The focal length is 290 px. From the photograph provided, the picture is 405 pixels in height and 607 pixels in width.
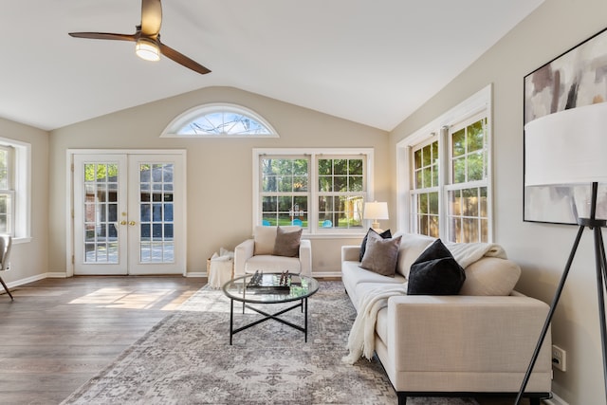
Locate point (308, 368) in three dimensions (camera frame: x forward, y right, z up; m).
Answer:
(2.08, 0.04, -1.19)

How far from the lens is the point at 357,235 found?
4793 mm

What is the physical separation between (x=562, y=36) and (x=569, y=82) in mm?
303

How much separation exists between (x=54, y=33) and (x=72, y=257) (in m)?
3.52

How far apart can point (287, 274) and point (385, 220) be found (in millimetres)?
2426

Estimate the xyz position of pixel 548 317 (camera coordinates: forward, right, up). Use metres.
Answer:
(1.24, 1.05, -0.49)

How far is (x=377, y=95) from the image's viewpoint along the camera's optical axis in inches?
143

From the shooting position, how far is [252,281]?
9.21 ft

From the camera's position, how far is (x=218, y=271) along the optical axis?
161 inches

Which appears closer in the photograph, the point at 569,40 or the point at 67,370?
the point at 569,40

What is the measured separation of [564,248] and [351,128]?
356cm

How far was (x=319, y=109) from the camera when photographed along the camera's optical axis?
468 centimetres

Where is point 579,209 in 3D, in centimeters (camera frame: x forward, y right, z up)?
(153, 146, -4)

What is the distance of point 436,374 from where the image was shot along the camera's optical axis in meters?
1.61

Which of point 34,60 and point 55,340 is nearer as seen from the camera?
point 55,340

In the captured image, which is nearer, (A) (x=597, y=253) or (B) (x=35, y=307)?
(A) (x=597, y=253)

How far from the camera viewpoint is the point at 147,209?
480cm

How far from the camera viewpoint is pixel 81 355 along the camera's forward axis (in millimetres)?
2303

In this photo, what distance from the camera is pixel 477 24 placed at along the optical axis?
207cm

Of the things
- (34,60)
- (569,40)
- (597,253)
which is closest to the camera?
(597,253)

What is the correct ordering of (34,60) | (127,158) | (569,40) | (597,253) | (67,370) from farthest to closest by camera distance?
(127,158) > (34,60) > (67,370) > (569,40) > (597,253)

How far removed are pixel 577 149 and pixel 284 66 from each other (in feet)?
10.1

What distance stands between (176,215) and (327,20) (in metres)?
3.74
